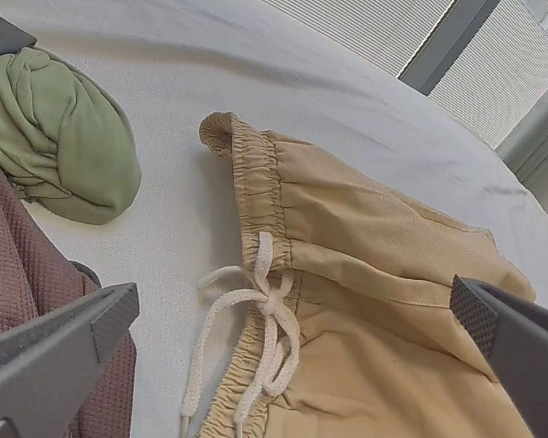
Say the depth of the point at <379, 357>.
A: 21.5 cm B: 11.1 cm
A
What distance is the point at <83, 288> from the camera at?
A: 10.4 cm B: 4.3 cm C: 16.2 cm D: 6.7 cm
C
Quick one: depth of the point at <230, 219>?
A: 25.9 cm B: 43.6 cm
A
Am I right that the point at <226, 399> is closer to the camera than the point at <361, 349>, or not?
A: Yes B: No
A
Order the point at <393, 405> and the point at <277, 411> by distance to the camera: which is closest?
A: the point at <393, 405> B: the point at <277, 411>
B
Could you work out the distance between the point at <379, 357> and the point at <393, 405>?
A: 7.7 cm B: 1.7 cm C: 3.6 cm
C
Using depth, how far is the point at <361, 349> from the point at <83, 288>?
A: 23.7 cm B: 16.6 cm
B
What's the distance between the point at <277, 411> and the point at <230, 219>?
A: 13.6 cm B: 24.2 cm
A
